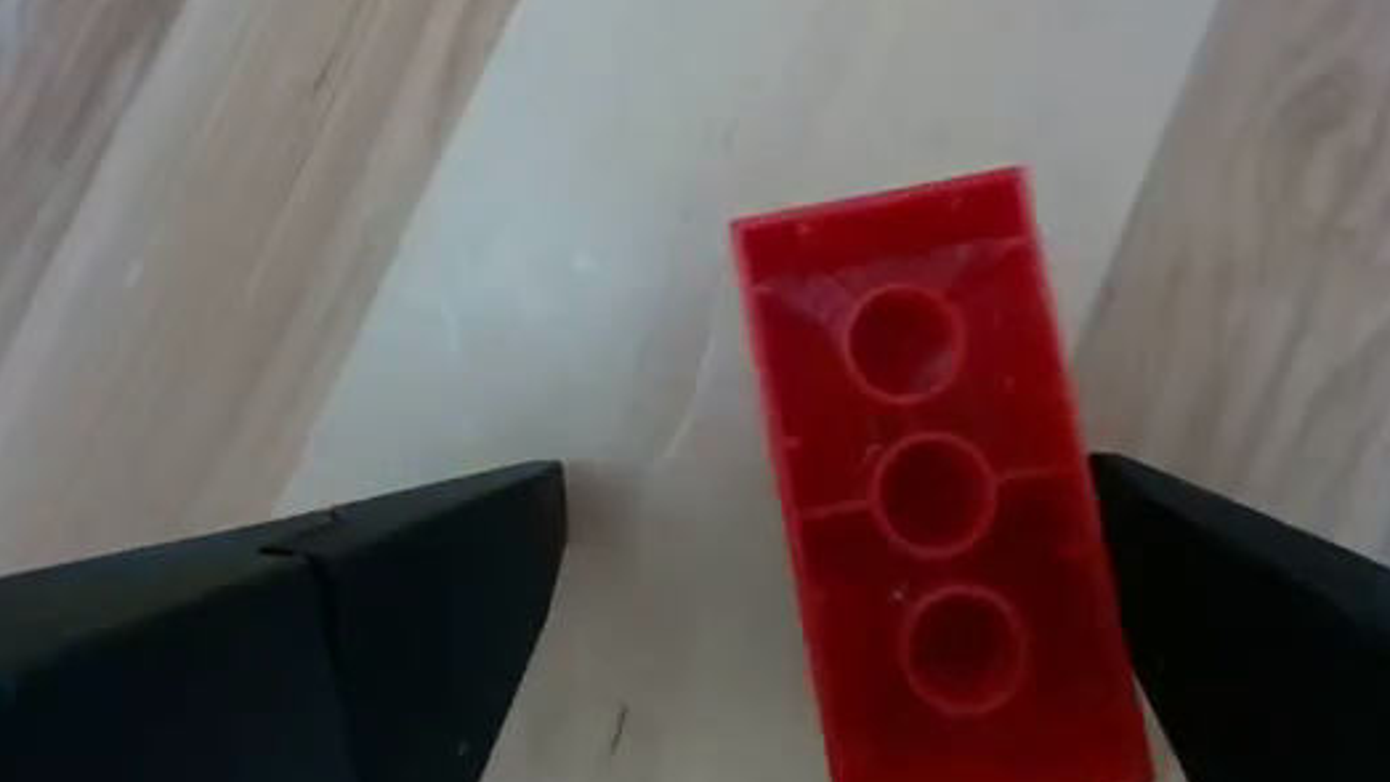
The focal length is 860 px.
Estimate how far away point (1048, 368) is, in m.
0.084
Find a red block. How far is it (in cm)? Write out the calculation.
Position in the image: (926, 445)
Endpoints: (788, 533), (1088, 475)
Apparent span = √((1088 − 788)² + (533 − 475)²) = 306 px
Real span ≈ 2.9 cm
Distance = focal length × real span / apparent span = 860 × 2.9 / 306 = 8.2 cm
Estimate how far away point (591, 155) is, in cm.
10.9
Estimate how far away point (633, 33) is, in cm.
10.9
